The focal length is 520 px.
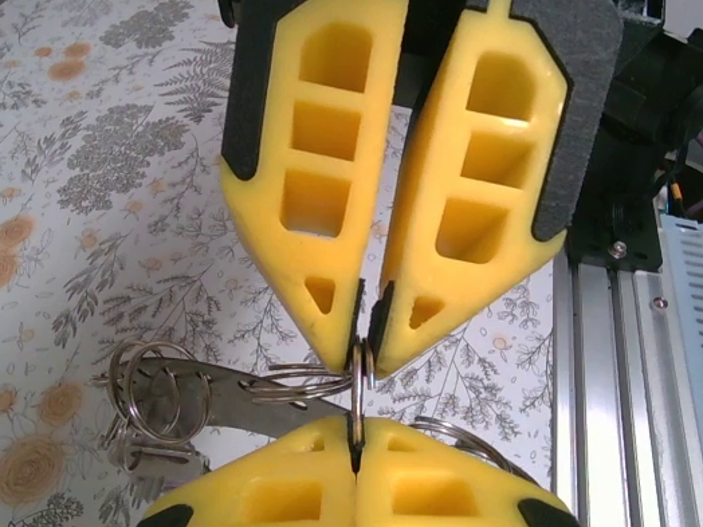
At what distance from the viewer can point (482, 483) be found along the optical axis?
0.07 metres

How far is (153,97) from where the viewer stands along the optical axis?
545 mm

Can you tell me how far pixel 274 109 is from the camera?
0.08 meters

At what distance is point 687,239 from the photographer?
432 millimetres

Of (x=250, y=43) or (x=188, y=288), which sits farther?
(x=188, y=288)

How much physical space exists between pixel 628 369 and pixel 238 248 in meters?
0.30

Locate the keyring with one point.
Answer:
[361,374]

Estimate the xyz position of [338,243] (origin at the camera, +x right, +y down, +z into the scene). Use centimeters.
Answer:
(-0.2, -0.3, 8.6)

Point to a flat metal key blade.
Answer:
(227,400)

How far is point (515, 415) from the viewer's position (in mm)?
339

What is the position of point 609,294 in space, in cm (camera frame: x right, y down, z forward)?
(19.8, 2.4, 40.2)

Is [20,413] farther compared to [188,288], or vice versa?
[188,288]

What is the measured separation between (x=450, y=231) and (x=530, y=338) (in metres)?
0.31

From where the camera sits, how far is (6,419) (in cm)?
33.3

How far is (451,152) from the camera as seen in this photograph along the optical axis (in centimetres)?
8.5

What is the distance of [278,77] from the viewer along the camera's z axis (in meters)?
0.08

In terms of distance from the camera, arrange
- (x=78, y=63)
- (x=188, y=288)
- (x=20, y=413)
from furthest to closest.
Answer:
(x=78, y=63) > (x=188, y=288) > (x=20, y=413)

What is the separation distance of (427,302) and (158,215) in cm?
39.8

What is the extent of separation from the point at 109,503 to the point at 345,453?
0.949 ft
